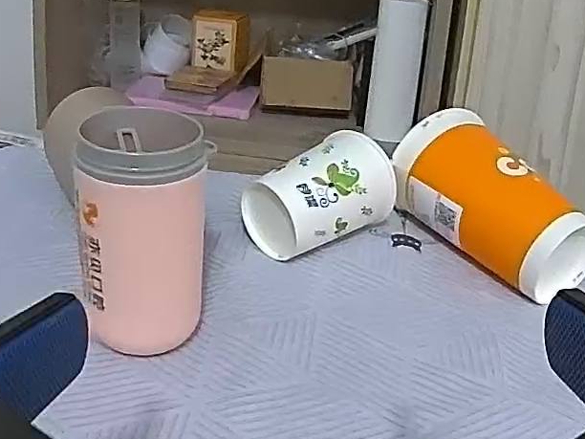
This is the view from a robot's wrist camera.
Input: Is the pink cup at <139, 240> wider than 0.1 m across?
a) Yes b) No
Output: b
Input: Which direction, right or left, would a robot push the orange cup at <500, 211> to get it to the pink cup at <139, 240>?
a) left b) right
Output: a
